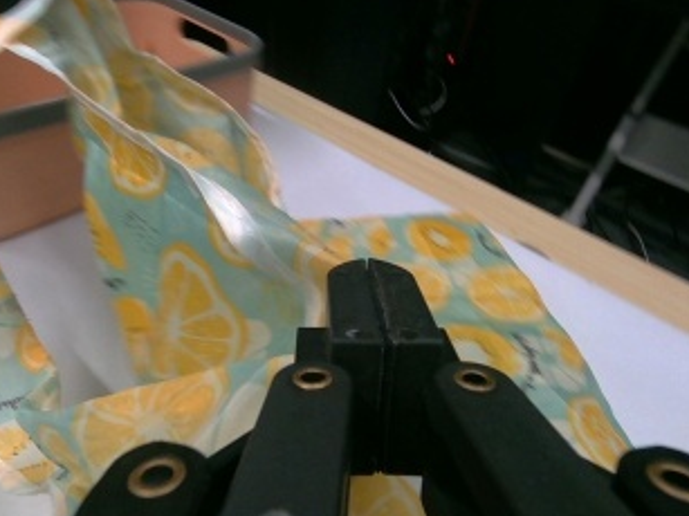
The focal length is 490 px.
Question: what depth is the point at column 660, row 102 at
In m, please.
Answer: Around 1.56 metres.

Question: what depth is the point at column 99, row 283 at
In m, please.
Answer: Around 0.30 metres.

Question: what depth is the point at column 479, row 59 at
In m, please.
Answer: Around 1.67 metres.

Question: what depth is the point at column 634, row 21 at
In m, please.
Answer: Around 1.45 metres.

